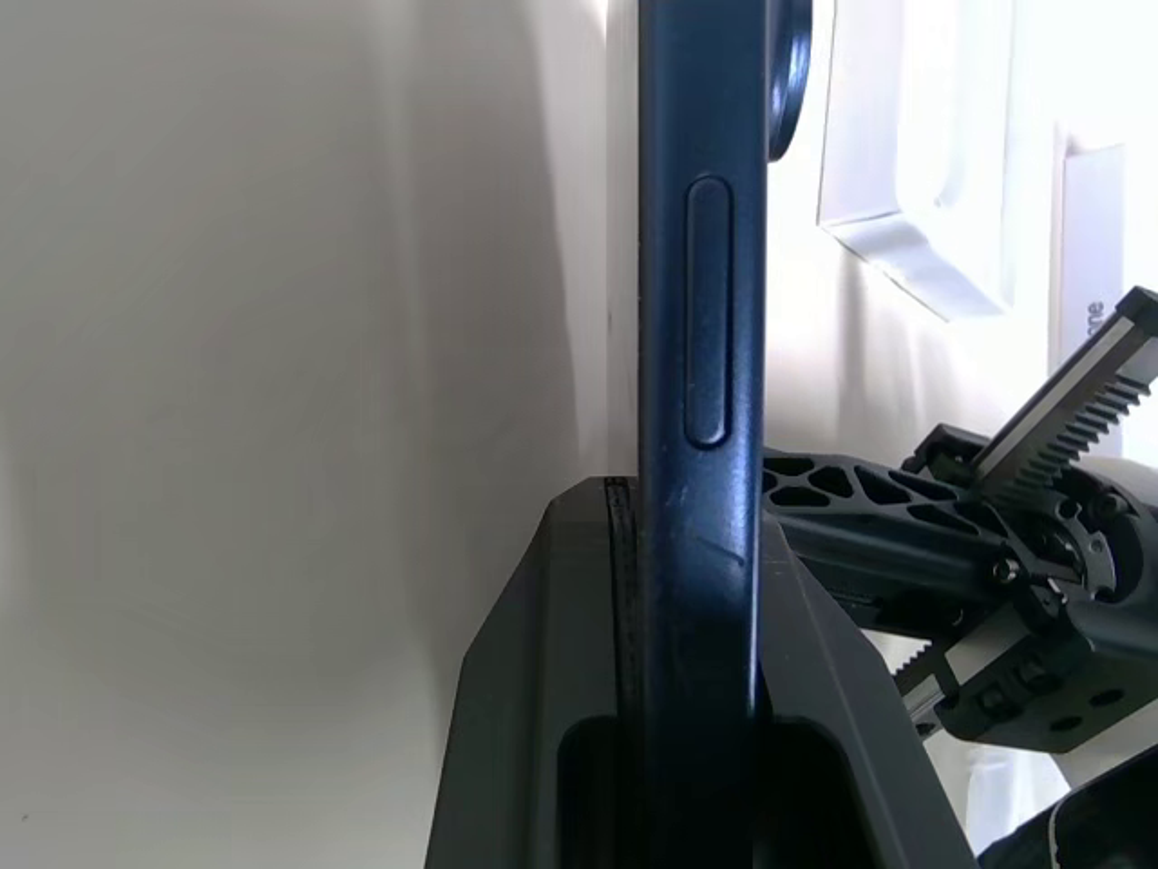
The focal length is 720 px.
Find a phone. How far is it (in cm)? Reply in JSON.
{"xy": [704, 361], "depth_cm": 5.9}
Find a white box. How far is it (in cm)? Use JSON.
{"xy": [1097, 252], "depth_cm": 35.2}
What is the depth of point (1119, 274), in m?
0.36
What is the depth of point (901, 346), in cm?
22.4
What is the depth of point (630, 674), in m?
0.06
